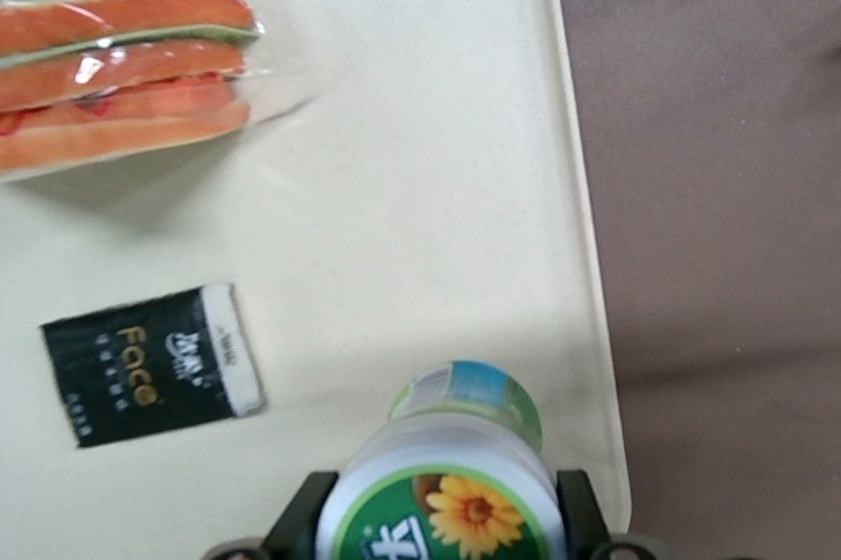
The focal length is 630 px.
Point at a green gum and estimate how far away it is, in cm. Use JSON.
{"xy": [440, 552], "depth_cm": 12.9}
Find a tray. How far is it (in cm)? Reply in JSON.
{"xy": [454, 213], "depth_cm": 25.4}
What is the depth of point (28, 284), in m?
0.276
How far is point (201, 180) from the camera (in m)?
0.262
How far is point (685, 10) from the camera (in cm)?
23.7
